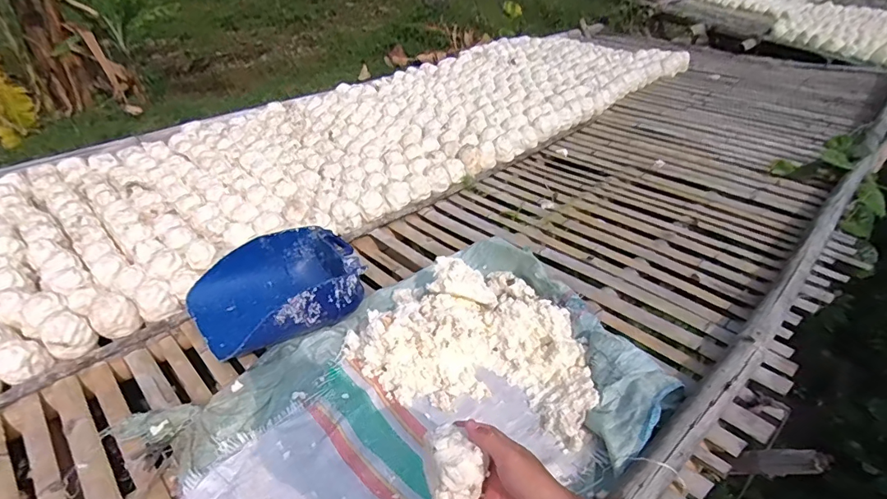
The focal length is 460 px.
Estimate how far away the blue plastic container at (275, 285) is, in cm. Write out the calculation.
Opposite edges: (190, 316), (358, 257)
Physical span: about 39.4 cm
Span in pixels = sqrt((358 - 190)^2 + (316 - 257)^2) = 178 px
Distance = focal length * physical span / span in pixels = 460 * 39.4 / 178 = 101.8 cm
